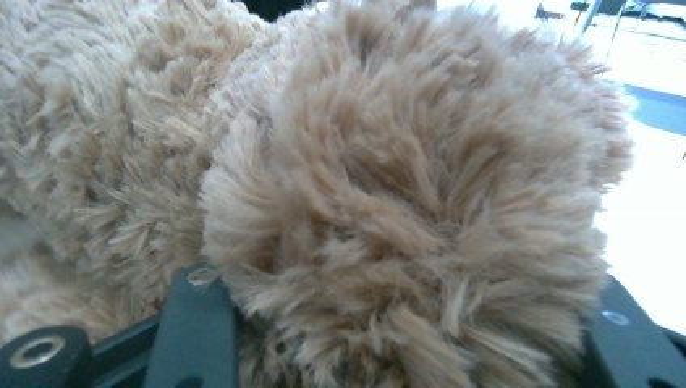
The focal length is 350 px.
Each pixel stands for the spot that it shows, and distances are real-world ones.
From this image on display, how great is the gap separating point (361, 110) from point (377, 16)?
25 millimetres

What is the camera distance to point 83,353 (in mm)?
60

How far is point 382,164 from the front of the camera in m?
0.070

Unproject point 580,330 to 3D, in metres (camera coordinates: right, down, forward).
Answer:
(0.042, 0.024, 0.062)

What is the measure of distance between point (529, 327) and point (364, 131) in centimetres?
4.8

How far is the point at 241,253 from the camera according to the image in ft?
0.238

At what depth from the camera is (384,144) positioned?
0.070 metres

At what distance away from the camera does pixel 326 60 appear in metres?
0.078

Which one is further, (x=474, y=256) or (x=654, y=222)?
(x=654, y=222)

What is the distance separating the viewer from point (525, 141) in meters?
0.068

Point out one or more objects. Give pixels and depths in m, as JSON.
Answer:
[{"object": "rounded tan limb", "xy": [405, 212], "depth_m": 0.069}]

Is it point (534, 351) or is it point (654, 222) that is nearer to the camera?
point (534, 351)

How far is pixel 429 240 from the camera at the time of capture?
0.066 meters

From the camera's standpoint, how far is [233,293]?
2.81 inches

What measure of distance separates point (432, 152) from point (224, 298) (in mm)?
52

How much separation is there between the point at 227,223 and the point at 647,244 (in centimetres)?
28.1

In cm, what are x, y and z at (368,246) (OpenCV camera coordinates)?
(0.5, 1.0, 6.7)
